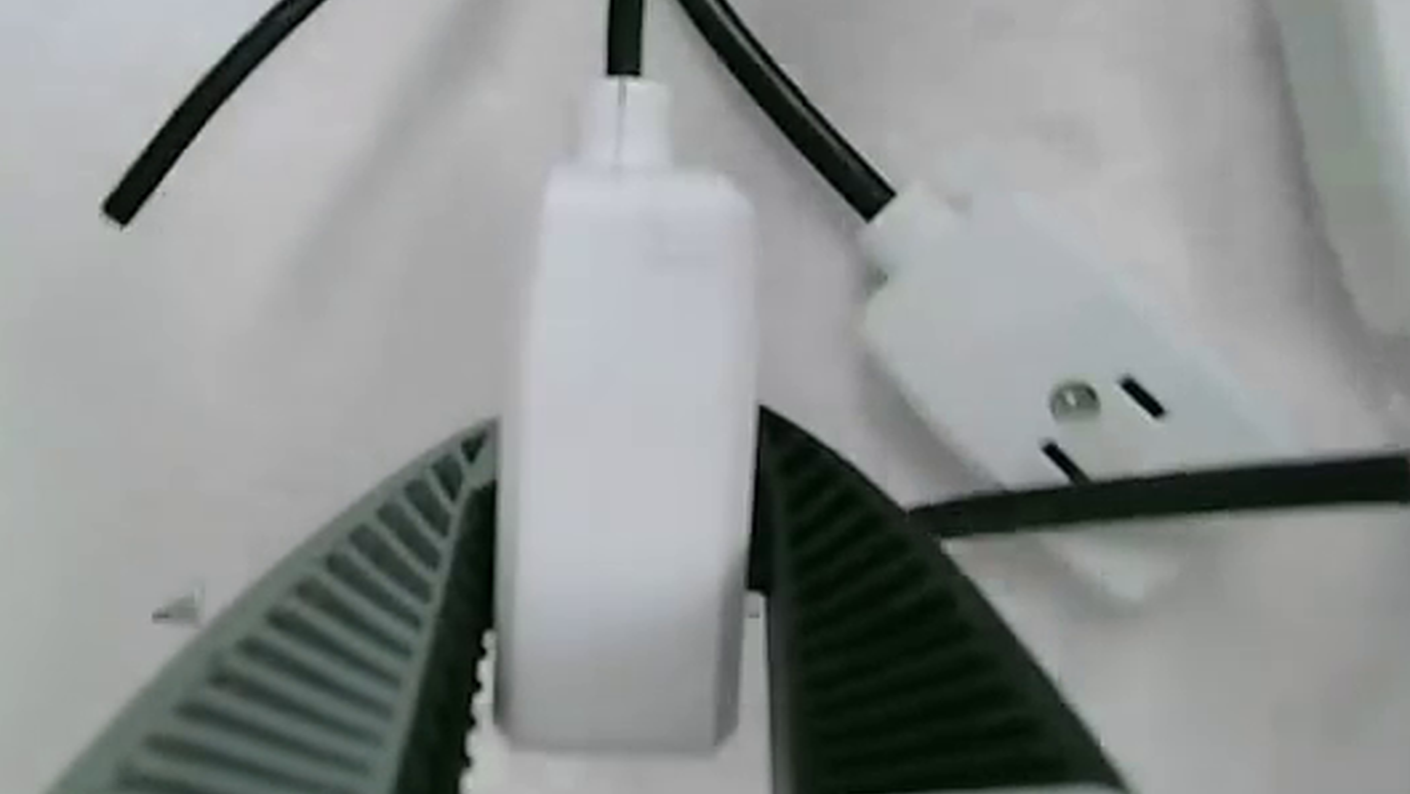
Question: Would a 4.3 centimeters slot accommodate the white block-shaped plastic plug widthwise? True or false?
Answer: true

Question: In this picture, how far from the camera is the white plastic socket (cm)? Tell me briefly.
Answer: Estimated at 12.2 centimeters.

Question: Work out how far the white block-shaped plastic plug is from the camera's viewpoint. Use cm. Tell me briefly.
Answer: Roughly 10.2 centimeters from the viewpoint.

